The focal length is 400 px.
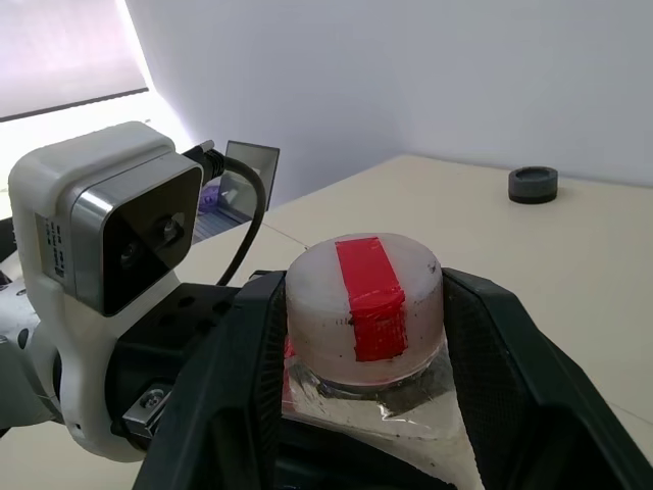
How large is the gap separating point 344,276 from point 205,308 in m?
0.062

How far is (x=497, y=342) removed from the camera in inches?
2.59

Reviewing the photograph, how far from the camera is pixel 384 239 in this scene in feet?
0.359

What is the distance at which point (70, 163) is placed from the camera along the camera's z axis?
0.318 feet

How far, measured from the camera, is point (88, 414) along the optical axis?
124mm

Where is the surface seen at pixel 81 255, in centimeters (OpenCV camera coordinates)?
(-6.2, 0.3, 10.2)

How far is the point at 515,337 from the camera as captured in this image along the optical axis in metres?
0.066

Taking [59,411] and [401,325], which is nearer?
[401,325]

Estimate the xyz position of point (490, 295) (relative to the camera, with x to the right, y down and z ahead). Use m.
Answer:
(0.032, 0.010, 0.077)

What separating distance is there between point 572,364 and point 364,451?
0.056 meters

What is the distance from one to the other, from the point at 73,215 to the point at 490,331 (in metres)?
0.097

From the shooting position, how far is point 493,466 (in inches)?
2.68

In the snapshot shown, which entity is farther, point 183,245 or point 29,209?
point 183,245

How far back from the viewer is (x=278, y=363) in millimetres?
79

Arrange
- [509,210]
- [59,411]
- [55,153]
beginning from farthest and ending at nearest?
1. [509,210]
2. [59,411]
3. [55,153]

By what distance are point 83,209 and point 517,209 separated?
54.2 cm

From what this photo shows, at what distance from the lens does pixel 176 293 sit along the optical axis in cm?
14.7

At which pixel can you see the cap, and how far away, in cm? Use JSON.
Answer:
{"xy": [363, 305], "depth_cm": 8.5}
